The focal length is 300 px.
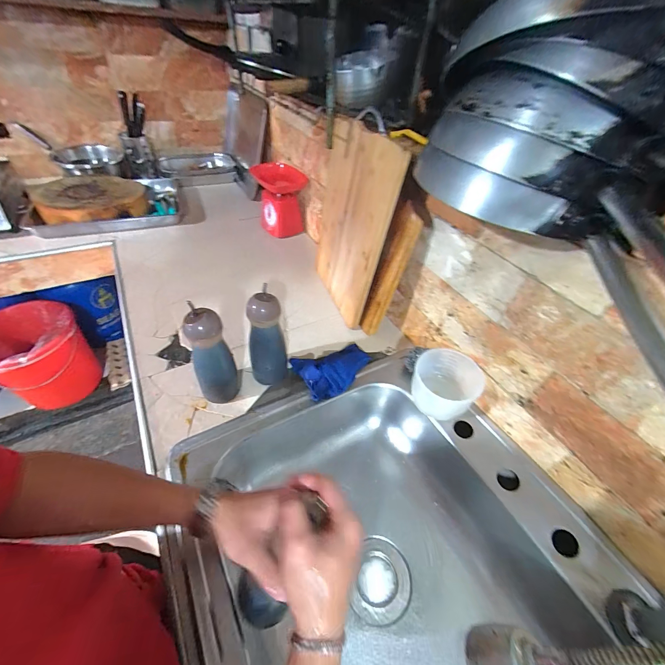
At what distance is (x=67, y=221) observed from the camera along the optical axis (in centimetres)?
89.7

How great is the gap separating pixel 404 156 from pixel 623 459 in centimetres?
52.9

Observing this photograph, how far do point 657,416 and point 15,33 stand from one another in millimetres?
1865

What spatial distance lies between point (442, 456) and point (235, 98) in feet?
5.249

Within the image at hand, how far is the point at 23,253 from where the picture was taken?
2.862 feet

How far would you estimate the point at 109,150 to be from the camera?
1206 mm

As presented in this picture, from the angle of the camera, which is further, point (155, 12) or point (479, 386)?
point (155, 12)

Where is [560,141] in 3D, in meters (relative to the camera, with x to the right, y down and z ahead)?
(0.236, -0.198, 0.313)

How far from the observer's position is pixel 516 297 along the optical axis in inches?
18.43

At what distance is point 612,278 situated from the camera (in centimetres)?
35.1

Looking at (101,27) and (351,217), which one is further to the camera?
(101,27)

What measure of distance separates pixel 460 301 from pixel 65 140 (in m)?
1.542

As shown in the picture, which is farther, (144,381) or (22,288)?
(22,288)

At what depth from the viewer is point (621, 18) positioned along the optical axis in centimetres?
26.1

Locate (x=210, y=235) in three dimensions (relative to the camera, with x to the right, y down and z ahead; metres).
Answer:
(-0.424, -0.336, 1.045)

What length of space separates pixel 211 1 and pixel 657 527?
164.6 centimetres

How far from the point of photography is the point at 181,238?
1.030 meters

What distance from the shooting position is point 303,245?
1.033 m

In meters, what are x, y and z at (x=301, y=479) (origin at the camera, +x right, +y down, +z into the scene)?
(-0.032, 0.150, 0.308)

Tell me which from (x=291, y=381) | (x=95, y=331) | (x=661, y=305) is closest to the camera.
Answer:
(x=661, y=305)

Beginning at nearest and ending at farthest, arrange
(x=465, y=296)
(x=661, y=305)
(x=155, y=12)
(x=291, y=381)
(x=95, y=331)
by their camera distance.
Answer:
(x=661, y=305) < (x=465, y=296) < (x=291, y=381) < (x=155, y=12) < (x=95, y=331)

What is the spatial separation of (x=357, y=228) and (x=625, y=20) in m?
0.452

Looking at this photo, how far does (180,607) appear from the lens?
36.6cm
